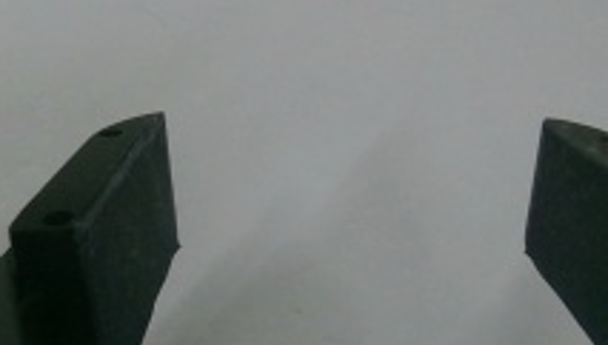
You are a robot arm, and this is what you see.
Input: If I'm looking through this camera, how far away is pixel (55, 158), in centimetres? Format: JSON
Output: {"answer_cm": 14.3}
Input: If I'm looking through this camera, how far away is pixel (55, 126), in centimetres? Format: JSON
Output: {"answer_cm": 14.7}
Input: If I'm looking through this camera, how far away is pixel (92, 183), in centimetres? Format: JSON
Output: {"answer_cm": 7.9}
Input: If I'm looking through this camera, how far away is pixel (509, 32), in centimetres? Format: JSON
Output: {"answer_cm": 17.7}
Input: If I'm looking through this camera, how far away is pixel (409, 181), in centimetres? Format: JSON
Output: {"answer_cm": 14.9}
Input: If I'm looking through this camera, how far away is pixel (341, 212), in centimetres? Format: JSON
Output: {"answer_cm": 14.2}
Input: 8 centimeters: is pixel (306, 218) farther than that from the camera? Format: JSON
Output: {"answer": true}
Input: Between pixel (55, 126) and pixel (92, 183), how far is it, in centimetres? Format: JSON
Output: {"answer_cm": 7.6}
